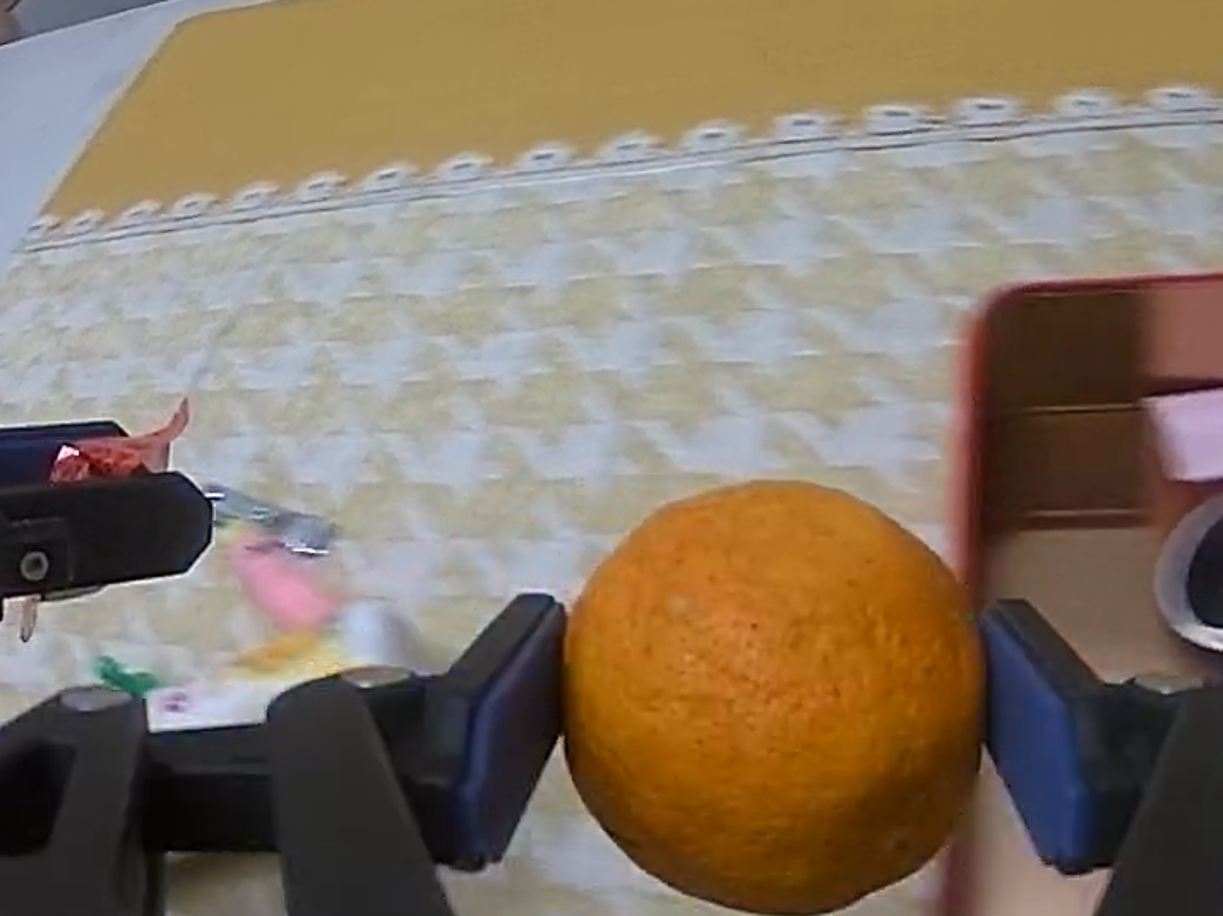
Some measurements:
The orange is approximately 43 mm in width.
Looking through the camera, the orange is about 119 mm away.
